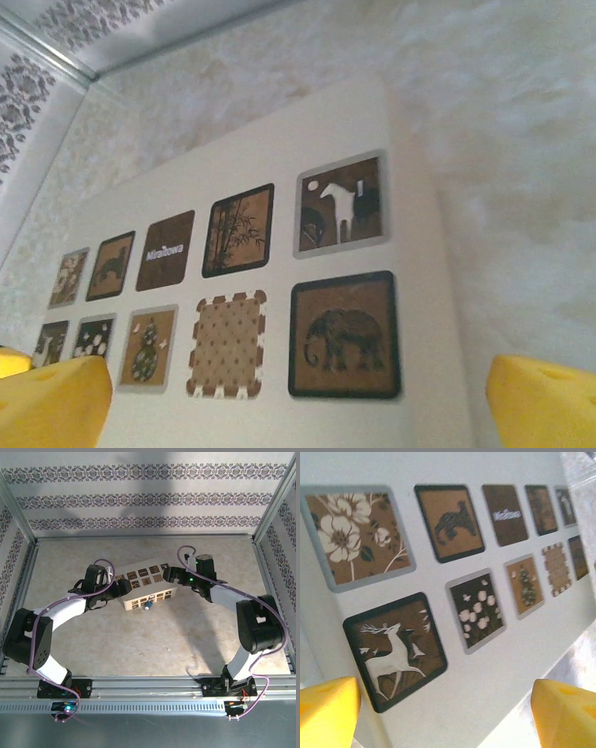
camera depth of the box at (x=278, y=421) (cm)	12.4
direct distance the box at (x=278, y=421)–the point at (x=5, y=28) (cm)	78.0
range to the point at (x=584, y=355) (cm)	15.3
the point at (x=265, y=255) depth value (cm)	15.5
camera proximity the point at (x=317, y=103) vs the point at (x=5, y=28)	point at (x=317, y=103)
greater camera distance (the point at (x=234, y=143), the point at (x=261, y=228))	point at (x=234, y=143)
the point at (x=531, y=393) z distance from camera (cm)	7.8
